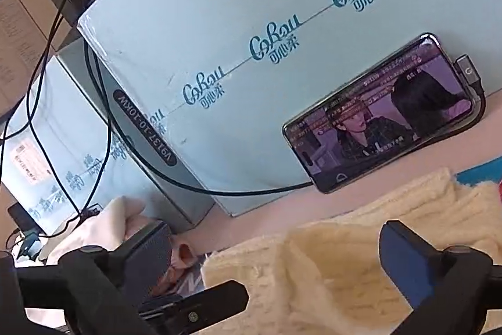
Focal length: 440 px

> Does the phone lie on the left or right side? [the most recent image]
right
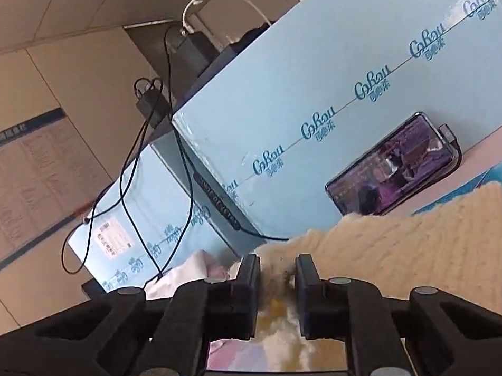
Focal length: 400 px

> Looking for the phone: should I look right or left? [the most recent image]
right
